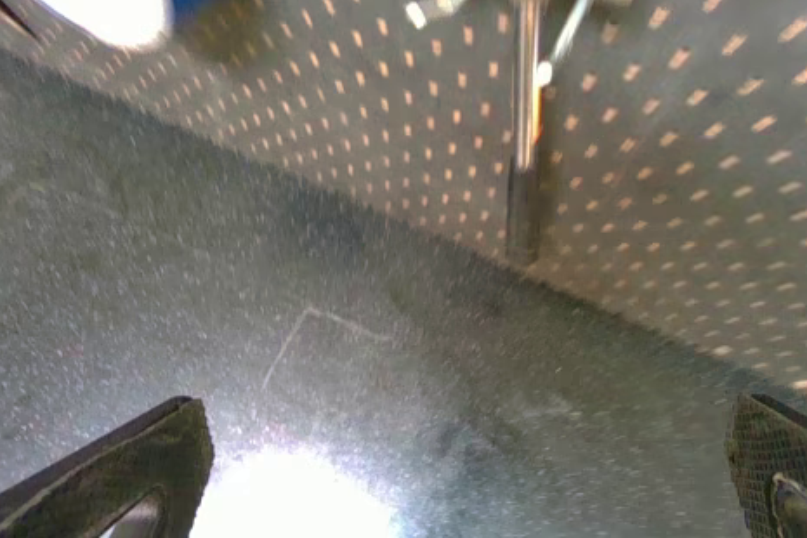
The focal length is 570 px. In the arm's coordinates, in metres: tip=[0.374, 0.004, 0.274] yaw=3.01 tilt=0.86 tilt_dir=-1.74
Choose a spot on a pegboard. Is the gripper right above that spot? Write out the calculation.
Pegboard: at (787, 190)
Where the gripper would land: (450, 434)
Error right in the image ≈ 0.129 m
Error up in the image ≈ 0.092 m
Image right, in the arm's axes = (cos(yaw), sin(yaw)) = (cos(3.01), sin(3.01)) = (-0.991, 0.131)
Image up, in the arm's axes = (-sin(yaw), cos(yaw)) = (-0.131, -0.991)
Move = error right * image right + error up * image up = 0.129 * (-0.991, 0.131) + 0.092 * (-0.131, -0.991) = (-0.140, -0.074) m
Target = tip + move = (0.374, 0.004) + (-0.140, -0.074) = (0.234, -0.070) m
Distance to move = sqrt((-0.140)^2 + (-0.074)^2) = 0.158 m
Lined up (within 0.02 m)? 0.158 >= 0.02, so no
